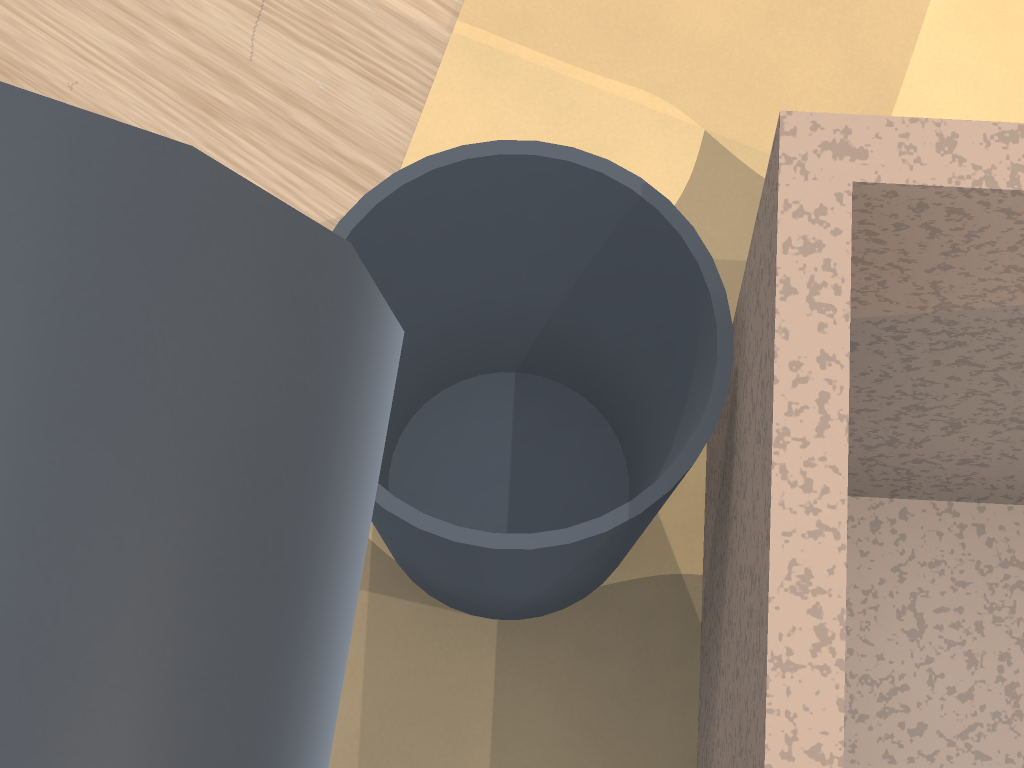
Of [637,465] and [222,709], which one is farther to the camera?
[637,465]

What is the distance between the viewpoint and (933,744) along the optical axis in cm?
66.7

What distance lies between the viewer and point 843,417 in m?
0.514

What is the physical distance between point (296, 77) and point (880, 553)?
0.169m

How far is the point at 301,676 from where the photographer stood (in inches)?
11.79

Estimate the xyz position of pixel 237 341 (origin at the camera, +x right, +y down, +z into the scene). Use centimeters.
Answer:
(-2.5, -0.4, 29.1)

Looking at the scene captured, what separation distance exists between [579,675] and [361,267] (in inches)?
14.70

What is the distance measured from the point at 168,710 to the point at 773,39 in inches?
18.36

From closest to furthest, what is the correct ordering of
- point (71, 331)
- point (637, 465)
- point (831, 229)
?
point (71, 331)
point (831, 229)
point (637, 465)

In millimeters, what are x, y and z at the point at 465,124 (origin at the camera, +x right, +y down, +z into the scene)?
(-10, -58, 717)

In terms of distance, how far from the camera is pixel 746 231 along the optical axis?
2.325 feet

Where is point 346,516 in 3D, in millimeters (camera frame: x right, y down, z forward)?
(-16, 13, 310)

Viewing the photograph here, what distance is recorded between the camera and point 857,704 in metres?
0.670

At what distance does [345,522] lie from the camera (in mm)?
310

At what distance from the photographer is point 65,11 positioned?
0.725 m

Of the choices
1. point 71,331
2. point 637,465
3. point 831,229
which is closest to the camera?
point 71,331

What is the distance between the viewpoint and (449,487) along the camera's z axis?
26.91 inches

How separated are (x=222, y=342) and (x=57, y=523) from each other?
0.083 feet

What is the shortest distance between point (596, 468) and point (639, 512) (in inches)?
3.79

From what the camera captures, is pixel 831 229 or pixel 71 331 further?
pixel 831 229

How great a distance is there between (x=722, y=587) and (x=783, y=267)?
0.360 feet

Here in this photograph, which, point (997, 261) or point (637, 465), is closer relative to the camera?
point (997, 261)

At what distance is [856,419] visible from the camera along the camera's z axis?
0.639 m
